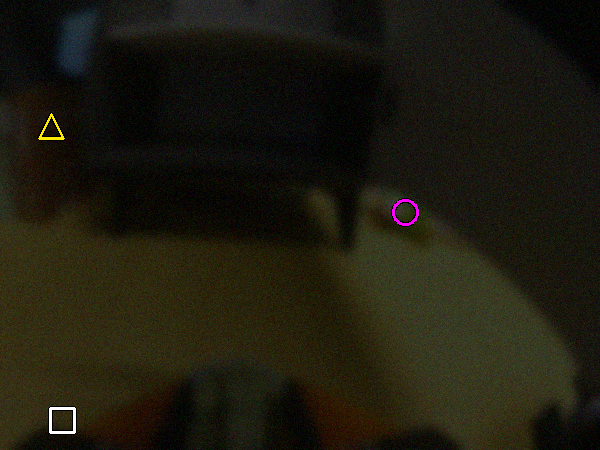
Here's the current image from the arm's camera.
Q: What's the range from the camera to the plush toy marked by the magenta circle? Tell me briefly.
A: Around 18.6 inches.
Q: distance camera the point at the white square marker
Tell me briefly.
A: 3.2 inches.
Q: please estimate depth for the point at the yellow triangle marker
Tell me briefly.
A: Estimated at 10.5 inches.
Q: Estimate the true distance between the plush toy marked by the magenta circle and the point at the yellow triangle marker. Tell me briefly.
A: About 24.1 inches.
